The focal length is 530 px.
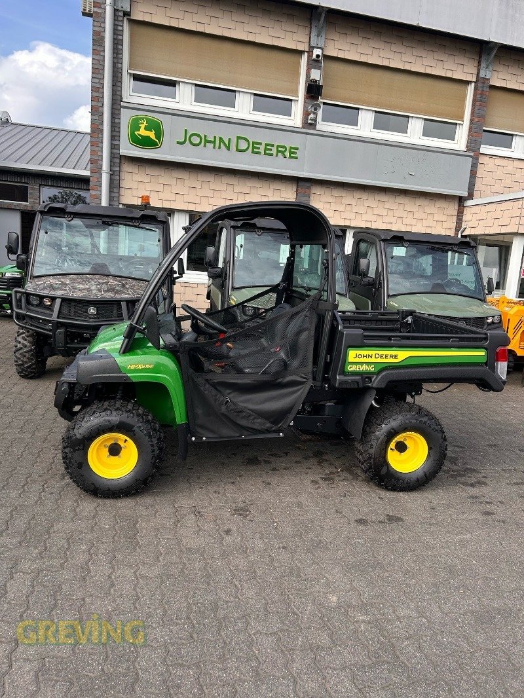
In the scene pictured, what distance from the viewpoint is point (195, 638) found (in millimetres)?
2562

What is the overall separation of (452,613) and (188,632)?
141 centimetres

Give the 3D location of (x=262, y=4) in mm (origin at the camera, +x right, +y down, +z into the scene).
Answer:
(6, -6738, 10383)

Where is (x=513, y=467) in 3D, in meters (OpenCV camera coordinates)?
(2.39, 1.12, 5.02)

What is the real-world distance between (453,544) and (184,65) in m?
10.0

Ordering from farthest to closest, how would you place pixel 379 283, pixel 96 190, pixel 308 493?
pixel 96 190 → pixel 379 283 → pixel 308 493

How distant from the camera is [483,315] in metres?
7.16

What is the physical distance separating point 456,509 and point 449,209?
9.75 meters

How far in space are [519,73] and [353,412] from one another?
11645 millimetres

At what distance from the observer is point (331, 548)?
3412 millimetres

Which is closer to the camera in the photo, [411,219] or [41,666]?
[41,666]

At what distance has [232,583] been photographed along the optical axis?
3.00 meters

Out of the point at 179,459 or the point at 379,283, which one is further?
the point at 379,283

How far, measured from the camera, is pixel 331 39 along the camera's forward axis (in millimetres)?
10922

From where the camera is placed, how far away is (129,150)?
33.4ft

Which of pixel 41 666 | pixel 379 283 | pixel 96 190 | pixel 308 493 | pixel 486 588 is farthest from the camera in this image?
pixel 96 190

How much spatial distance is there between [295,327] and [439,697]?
8.04 ft

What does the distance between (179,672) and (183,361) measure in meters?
1.96

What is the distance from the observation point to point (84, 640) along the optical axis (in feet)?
8.27

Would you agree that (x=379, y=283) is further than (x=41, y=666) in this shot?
Yes

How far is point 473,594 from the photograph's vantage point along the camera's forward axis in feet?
9.98

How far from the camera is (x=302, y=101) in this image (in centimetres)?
1105

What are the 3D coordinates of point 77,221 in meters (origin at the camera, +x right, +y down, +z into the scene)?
(-2.47, -1.70, 7.09)
